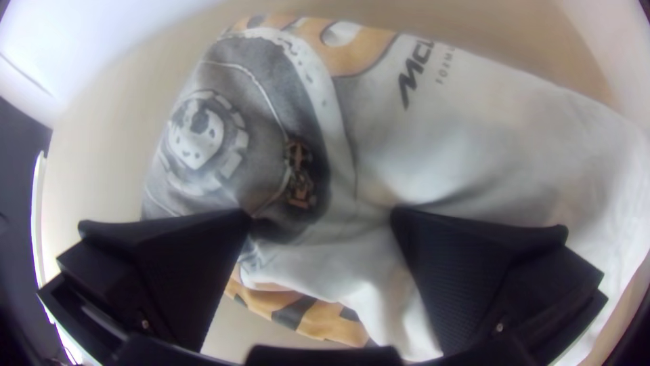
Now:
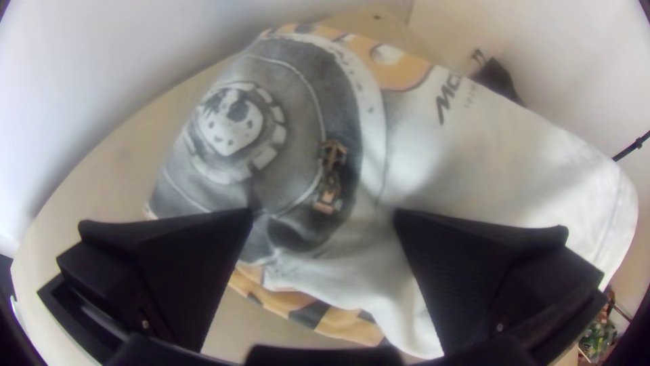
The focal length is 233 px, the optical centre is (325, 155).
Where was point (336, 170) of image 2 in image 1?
moved
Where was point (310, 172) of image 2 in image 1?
moved
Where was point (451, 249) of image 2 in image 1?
on the gripper
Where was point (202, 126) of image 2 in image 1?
moved
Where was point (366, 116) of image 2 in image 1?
moved
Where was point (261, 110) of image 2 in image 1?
moved
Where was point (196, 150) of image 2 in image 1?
moved
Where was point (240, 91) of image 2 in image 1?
moved
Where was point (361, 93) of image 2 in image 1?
moved
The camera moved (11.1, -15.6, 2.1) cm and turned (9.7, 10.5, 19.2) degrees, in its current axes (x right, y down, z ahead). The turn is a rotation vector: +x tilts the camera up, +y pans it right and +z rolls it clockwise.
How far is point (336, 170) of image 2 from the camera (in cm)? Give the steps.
Same point in image 1: it moved, so can't triangulate
Depth by eye: about 9.4 cm
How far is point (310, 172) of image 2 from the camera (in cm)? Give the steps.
Same point in image 1: it moved, so can't triangulate
Depth by eye: about 9.5 cm
